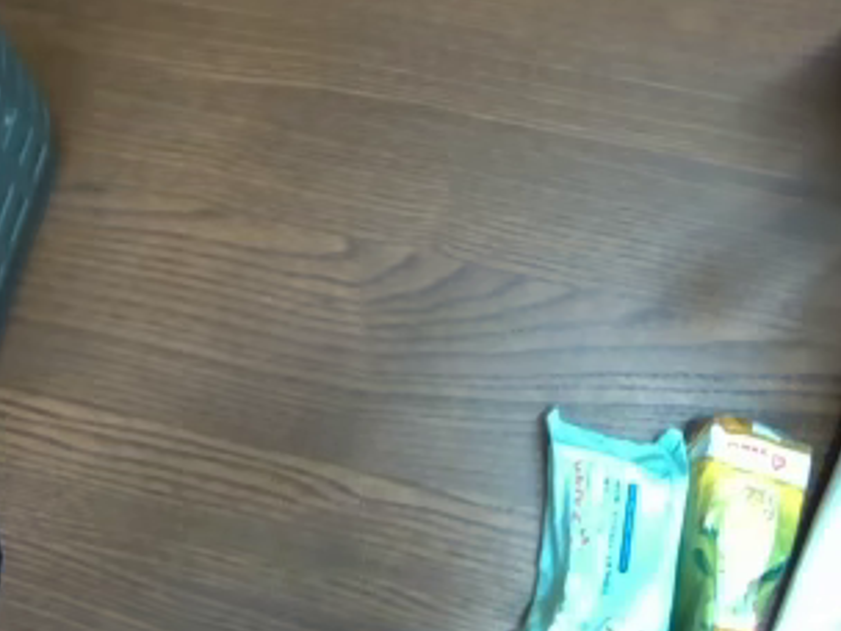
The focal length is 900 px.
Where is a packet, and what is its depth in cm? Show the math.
Position in the image: (618, 482)
Endpoints: (544, 540), (672, 563)
Apparent size = sqrt((672 - 544)^2 + (563 - 540)^2) = 130 px
True size: about 6.3 cm
Distance from the camera = focal length * true size / apparent size = 900 * 6.3 / 130 = 43.6 cm
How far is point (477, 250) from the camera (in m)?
0.514
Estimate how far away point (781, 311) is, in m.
0.505
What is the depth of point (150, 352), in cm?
49.5
